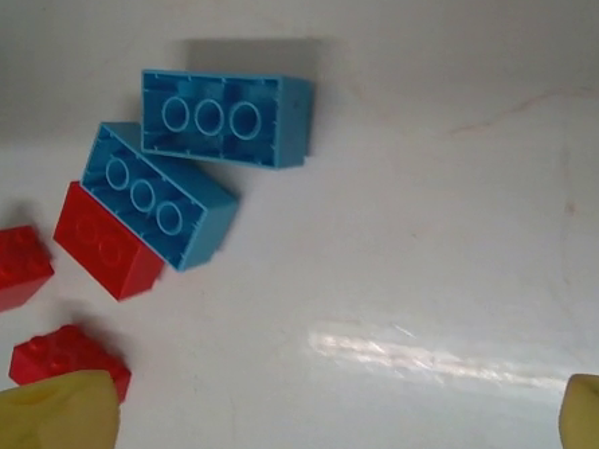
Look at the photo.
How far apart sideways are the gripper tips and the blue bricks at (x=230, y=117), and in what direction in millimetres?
39 millimeters left.
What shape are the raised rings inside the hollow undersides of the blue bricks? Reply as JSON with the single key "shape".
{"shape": "circle"}
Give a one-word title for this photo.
Bricks
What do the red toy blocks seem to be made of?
Hard, shiny plastic
